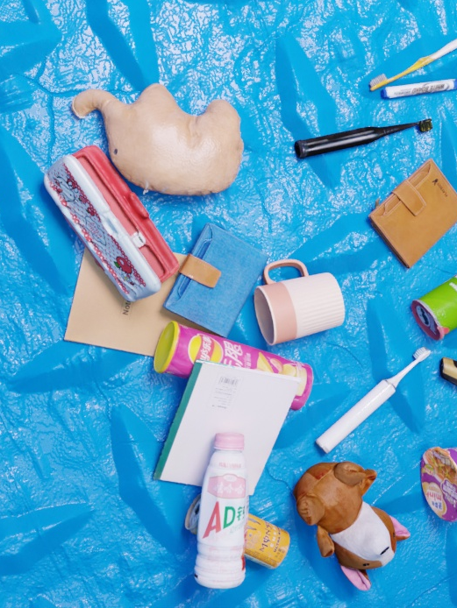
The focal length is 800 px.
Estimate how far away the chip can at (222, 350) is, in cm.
110.1
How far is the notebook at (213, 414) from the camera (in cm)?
110.2
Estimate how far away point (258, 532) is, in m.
1.12
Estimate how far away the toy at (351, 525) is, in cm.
117.2
